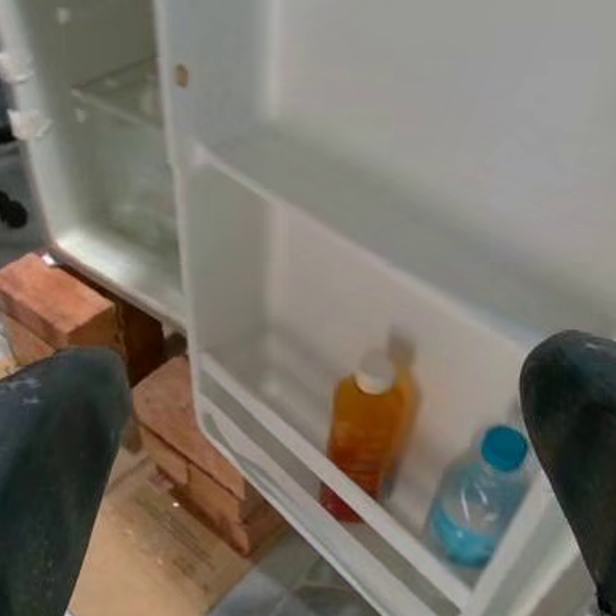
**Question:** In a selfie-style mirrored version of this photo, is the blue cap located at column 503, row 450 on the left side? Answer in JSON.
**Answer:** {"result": "yes"}

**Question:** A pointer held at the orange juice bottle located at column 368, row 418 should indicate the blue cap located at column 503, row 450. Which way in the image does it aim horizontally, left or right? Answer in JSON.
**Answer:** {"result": "right"}

